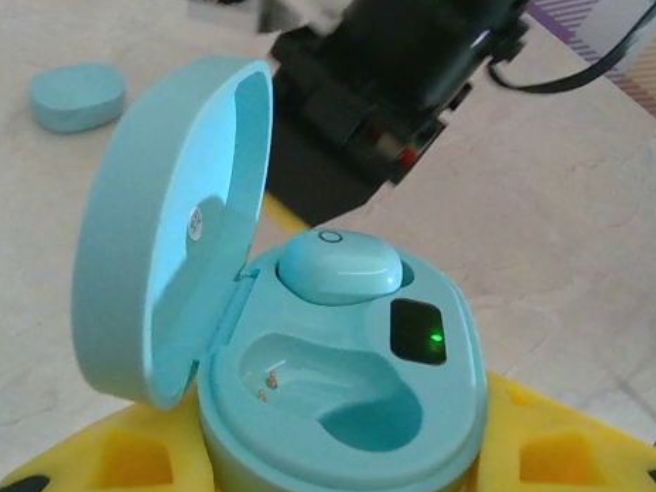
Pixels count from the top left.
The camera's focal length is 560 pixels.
Operator: Moving the lid horizontally to reach the earbud: right or left? Return JSON.
Robot: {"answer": "right"}
Operator: Moving the lid toward the charging case at (344, 412): is that a move to the left or to the right in this view? Return JSON.
Robot: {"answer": "right"}
Operator: If a person carried the earbud to the lid, would they be moving it farther from the camera or closer to the camera? Return JSON.
Robot: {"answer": "closer"}
Operator: Relative to the photo, should the earbud be pushed down or up so it arrives at the charging case at (344, 412)? Return JSON.
Robot: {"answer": "down"}
Operator: As seen in the frame, should the charging case at (344, 412) be carried up or down to reach the lid? Return JSON.
Robot: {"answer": "up"}
